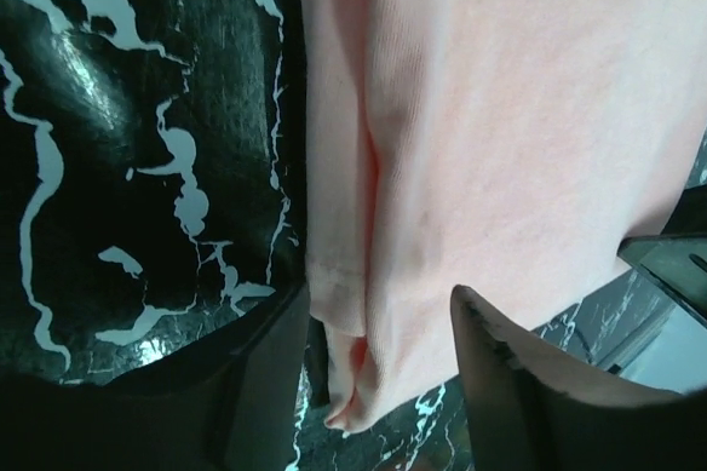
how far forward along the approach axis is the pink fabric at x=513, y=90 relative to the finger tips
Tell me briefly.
That'd be 42 mm.

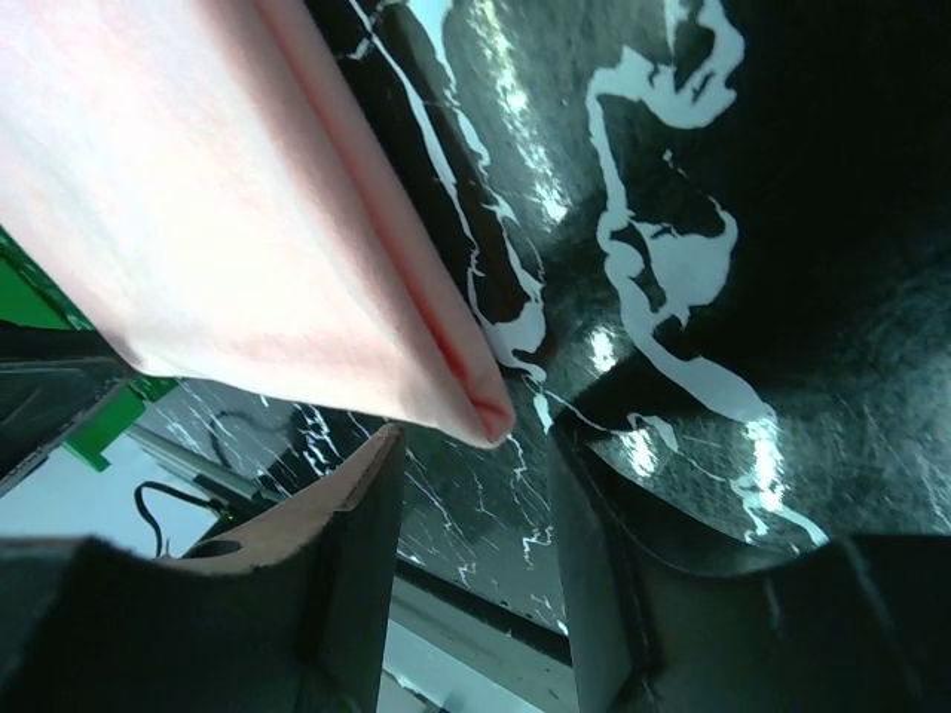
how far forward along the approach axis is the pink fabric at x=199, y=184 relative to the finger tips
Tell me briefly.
That'd be 36 mm.

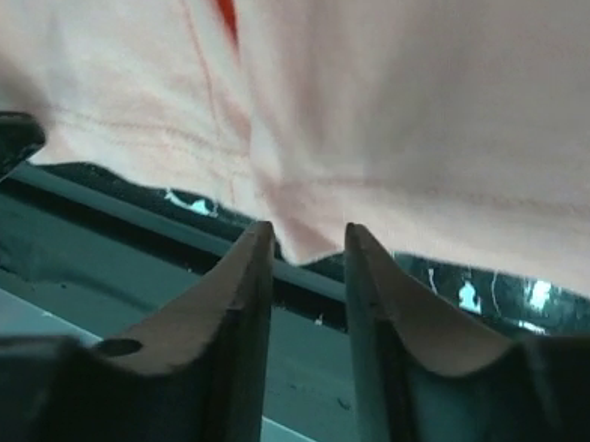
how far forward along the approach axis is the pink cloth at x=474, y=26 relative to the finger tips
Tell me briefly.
That'd be 18 mm.

